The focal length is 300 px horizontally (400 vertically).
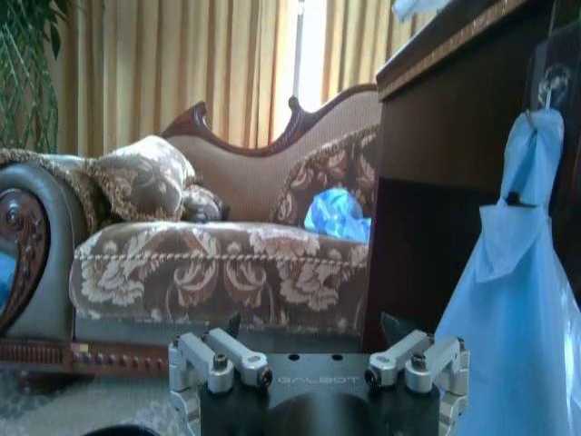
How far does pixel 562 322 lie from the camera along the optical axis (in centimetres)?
20.5

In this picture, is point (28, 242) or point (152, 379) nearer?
point (28, 242)

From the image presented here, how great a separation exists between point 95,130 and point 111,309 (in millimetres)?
1953

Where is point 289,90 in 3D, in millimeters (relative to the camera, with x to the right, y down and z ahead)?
(-35, -797, 2347)

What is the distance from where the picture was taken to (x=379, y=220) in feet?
1.977

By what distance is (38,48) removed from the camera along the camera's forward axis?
71.88 inches

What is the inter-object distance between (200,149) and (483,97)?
166.5 centimetres

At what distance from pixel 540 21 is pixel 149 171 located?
115.2cm

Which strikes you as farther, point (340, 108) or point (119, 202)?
point (340, 108)

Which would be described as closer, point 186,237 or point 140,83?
point 186,237

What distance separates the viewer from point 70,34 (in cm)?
219.5

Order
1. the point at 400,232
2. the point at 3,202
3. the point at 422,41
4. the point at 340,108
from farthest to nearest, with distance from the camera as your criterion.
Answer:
the point at 340,108
the point at 3,202
the point at 400,232
the point at 422,41

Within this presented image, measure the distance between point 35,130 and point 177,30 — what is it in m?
1.193

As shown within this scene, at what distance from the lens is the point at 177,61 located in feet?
7.525

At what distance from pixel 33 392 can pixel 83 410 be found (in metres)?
0.217

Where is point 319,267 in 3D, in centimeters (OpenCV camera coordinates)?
(8.2, 10.5, 94.0)

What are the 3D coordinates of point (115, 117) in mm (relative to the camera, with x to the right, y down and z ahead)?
(-1401, -627, 2305)

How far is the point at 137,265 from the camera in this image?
2.955ft

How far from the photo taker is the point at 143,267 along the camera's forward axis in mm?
902

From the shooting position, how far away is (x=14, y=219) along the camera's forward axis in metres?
0.917

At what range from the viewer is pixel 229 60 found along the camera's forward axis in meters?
2.326

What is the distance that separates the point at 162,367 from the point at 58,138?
7.017 ft

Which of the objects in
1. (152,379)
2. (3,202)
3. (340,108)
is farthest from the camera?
(340,108)
